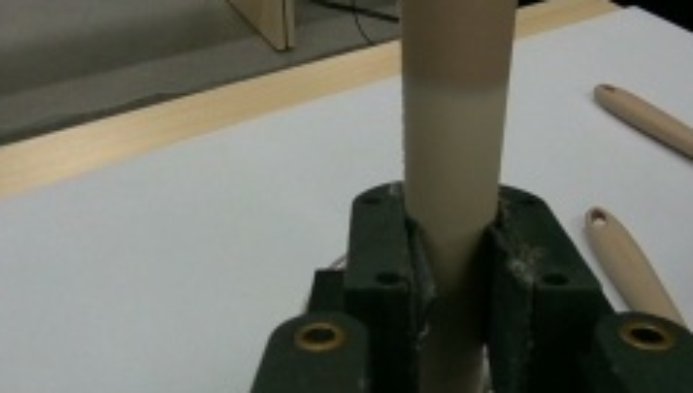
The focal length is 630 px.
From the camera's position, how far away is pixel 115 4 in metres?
1.886

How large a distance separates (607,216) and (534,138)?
0.109m

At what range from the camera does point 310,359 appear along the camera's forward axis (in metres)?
0.069

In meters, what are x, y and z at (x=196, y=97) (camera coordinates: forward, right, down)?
(0.534, -0.123, -0.082)

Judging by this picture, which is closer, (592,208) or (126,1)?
(592,208)

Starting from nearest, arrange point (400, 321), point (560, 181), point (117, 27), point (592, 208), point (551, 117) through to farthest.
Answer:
point (400, 321) → point (592, 208) → point (560, 181) → point (551, 117) → point (117, 27)

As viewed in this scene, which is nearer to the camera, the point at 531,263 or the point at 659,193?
the point at 531,263

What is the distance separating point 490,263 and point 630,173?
1.289 feet

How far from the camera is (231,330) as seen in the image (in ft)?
1.124

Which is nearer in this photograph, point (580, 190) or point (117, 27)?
point (580, 190)

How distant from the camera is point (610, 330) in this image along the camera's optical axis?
72 millimetres

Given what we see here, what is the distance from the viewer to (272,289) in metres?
0.365

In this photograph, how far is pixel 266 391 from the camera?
6.4 centimetres

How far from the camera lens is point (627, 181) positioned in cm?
43.7

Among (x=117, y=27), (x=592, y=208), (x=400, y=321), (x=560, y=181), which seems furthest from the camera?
(x=117, y=27)

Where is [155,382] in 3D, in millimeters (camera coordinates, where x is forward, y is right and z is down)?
(319, -93, 92)

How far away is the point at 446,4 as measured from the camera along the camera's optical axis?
7.5 centimetres

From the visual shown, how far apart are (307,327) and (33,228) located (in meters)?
0.371

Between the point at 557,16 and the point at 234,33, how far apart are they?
1271 millimetres

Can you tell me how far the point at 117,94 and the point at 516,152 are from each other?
129.1 cm

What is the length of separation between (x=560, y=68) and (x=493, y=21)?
0.511 meters

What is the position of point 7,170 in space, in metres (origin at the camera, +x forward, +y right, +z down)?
(0.459, -0.236, -0.018)

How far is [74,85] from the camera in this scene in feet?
5.148
